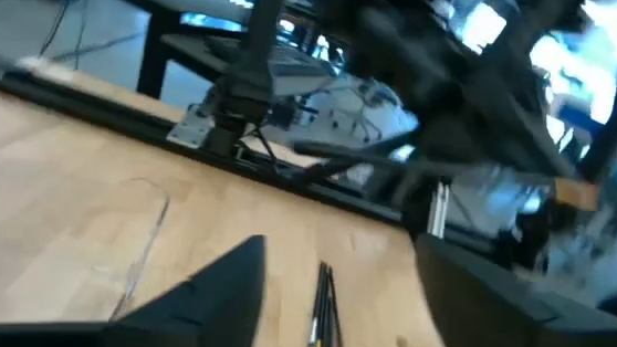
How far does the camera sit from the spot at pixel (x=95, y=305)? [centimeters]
The spot at pixel (x=95, y=305) sits about 30.3 centimeters away.

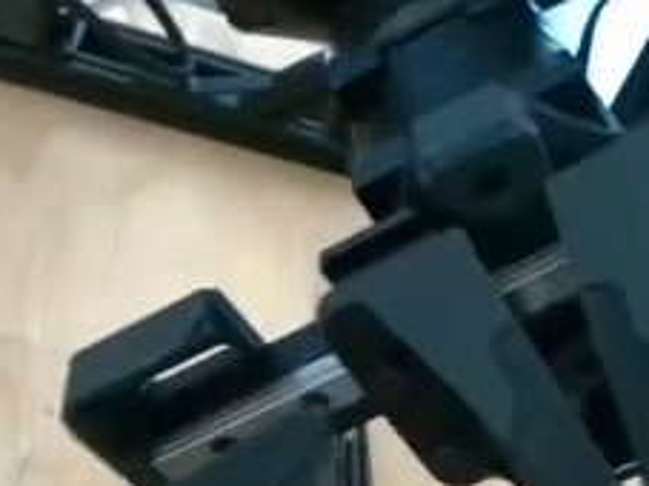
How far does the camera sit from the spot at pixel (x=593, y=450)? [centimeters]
The spot at pixel (x=593, y=450) sits about 12.5 centimeters away.

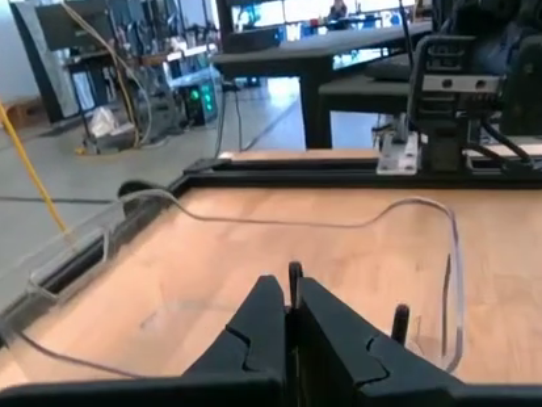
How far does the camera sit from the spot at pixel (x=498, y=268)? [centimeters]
The spot at pixel (x=498, y=268) sits about 38.2 centimeters away.

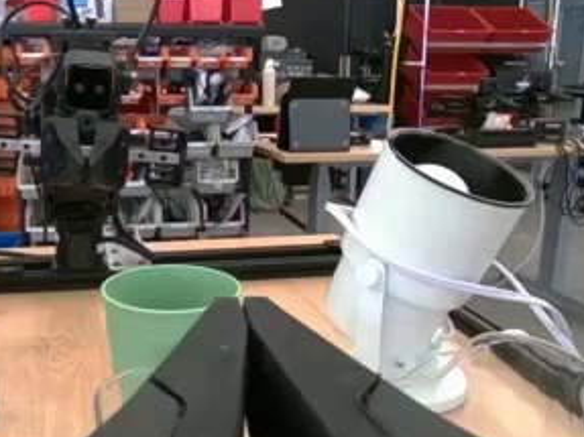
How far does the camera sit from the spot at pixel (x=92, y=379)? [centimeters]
The spot at pixel (x=92, y=379) sits about 52.0 centimeters away.

